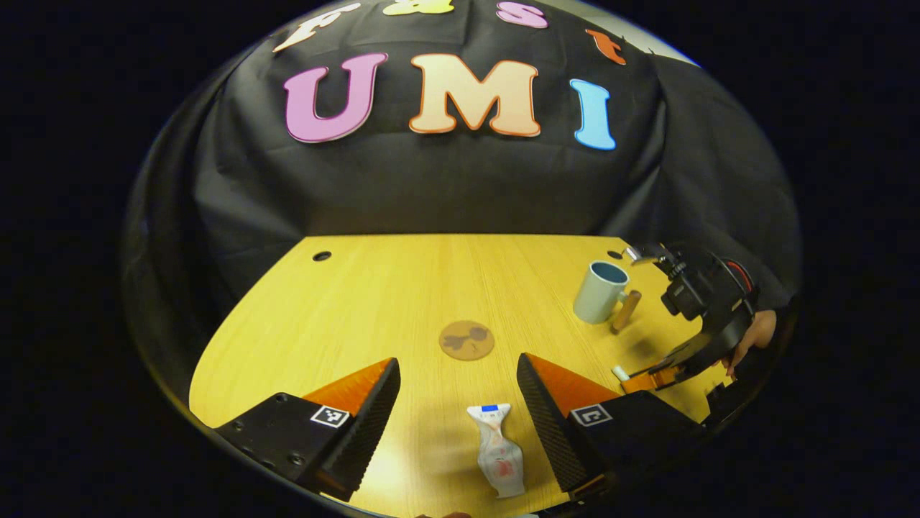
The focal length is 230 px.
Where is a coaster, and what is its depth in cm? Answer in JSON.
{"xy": [468, 340], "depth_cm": 31.7}
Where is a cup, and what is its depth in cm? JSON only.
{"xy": [605, 281], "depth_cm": 30.1}
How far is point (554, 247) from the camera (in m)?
0.62
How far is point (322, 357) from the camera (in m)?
0.26
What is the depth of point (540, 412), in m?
0.08
